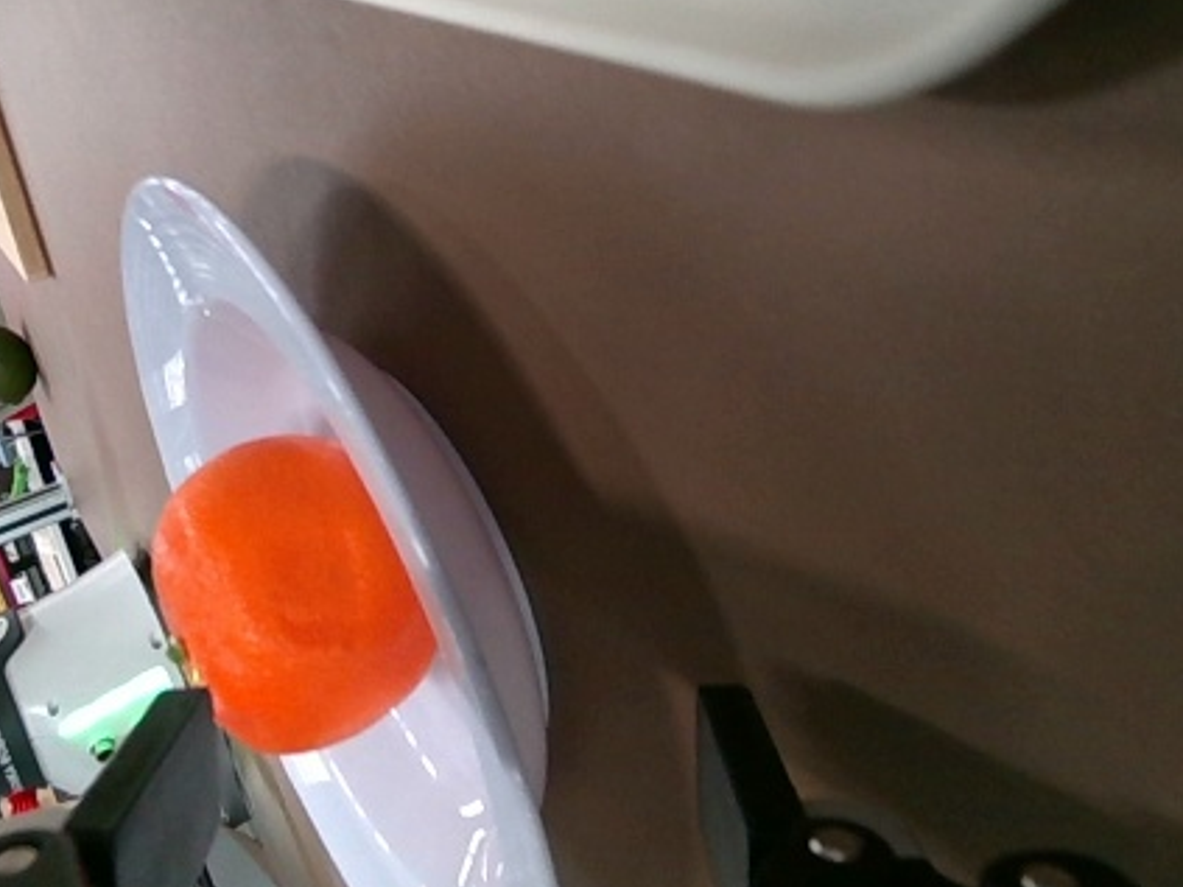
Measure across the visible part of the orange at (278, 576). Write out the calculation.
Physical size ≈ 6.4 cm
Endpoints: (218, 456), (356, 731)
Apparent size = √((356 − 218)² + (731 − 456)²) = 308 px
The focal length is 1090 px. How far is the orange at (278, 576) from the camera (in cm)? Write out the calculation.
Depth = focal length × physical size ÷ apparent size = 1090 × 6.4 ÷ 308 = 22.6 cm
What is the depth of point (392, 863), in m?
0.292
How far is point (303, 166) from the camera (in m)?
0.255
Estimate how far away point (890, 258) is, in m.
0.115
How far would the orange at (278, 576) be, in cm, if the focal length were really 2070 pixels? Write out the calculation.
Depth = focal length × physical size ÷ apparent size = 2070 × 6.4 ÷ 308 = 43.0 cm
